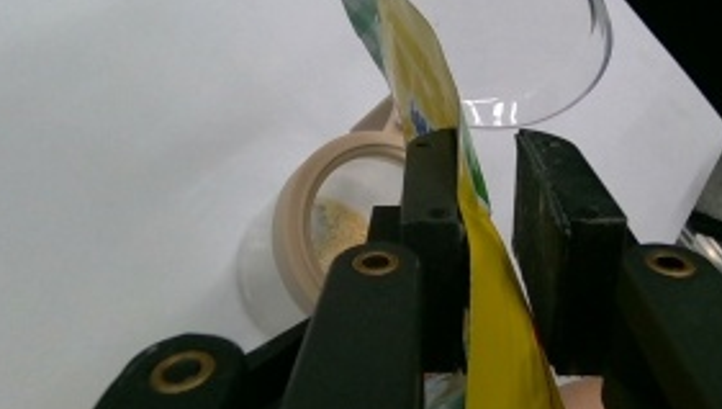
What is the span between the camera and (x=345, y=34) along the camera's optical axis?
1.104 ft

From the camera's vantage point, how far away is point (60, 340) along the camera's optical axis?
24.8cm

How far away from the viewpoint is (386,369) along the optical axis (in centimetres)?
5.8

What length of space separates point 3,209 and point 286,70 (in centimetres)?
14.6

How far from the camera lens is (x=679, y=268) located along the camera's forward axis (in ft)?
0.23

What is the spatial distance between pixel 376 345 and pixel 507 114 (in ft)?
0.54

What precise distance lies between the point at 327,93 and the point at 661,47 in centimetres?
31.4

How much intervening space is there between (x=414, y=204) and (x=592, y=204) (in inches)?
1.04

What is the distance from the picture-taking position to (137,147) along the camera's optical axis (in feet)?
0.91

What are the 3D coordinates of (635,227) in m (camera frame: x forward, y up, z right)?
(0.382, -0.017, 0.198)

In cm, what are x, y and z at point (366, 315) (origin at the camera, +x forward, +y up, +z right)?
(6.6, -1.3, 0.1)

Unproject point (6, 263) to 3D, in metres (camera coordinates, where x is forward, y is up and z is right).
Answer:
(0.248, -0.023, -0.143)

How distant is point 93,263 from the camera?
0.849 ft

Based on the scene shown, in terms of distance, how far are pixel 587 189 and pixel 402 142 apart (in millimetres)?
142

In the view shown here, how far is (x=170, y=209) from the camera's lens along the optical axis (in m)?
0.28

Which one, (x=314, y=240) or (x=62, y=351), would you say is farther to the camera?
(x=314, y=240)

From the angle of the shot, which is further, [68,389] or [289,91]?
[289,91]

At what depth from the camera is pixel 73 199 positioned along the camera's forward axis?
0.26m

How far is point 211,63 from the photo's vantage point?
0.30 m

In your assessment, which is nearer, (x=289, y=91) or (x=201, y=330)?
(x=201, y=330)

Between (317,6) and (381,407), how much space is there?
0.31m

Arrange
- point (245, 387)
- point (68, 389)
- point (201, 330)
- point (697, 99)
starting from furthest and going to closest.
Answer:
point (697, 99)
point (201, 330)
point (68, 389)
point (245, 387)

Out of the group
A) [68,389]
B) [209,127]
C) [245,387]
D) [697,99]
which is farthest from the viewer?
[697,99]
